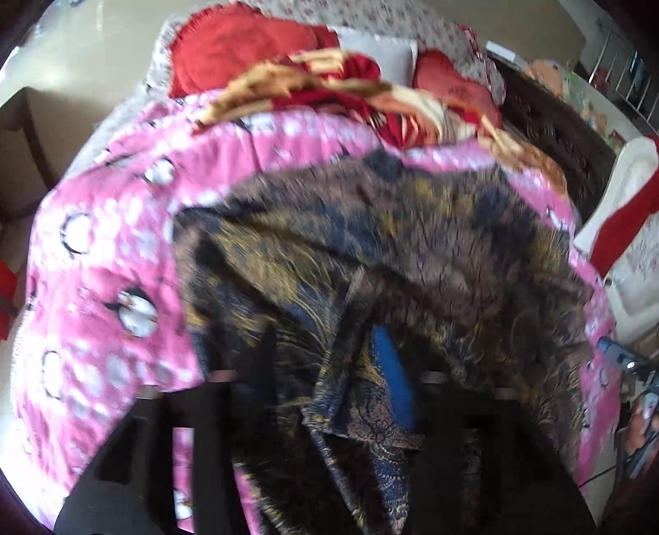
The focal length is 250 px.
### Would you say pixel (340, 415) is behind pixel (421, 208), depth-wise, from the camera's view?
No

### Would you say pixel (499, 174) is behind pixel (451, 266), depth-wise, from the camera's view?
Yes

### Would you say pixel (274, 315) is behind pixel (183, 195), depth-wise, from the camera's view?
No

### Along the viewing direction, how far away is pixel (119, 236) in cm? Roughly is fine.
About 16 centimetres

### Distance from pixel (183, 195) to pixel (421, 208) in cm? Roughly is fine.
About 21 centimetres

